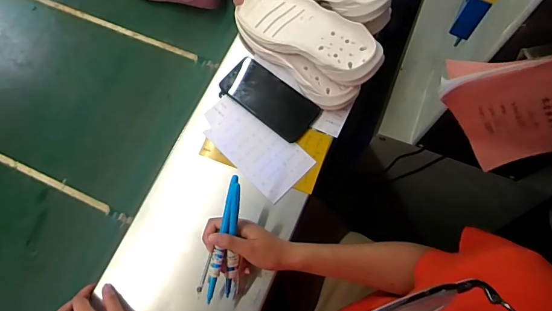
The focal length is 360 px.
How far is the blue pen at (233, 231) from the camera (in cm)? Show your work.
Edge pixels: (236, 183), (230, 294)
Actual size parallel to the image plane ≈ 14.7 cm
Size in pixels = √((236 - 230)² + (294 - 183)²) = 111 px
Distance = focal length × actual size / size in pixels = 360 × 14.7 / 111 = 47.7 cm
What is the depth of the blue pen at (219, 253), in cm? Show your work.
Edge pixels: (238, 178), (207, 303)
Actual size parallel to the image plane ≈ 16.9 cm
Size in pixels = √((238 - 207)² + (303 - 178)²) = 129 px
Distance = focal length × actual size / size in pixels = 360 × 16.9 / 129 = 47.2 cm
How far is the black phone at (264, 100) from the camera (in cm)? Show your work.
Edge pixels: (229, 71), (308, 129)
Actual size parallel to the image plane ≈ 16.5 cm
Size in pixels = √((308 - 229)² + (129 - 71)²) = 98 px
Distance = focal length × actual size / size in pixels = 360 × 16.5 / 98 = 60.6 cm
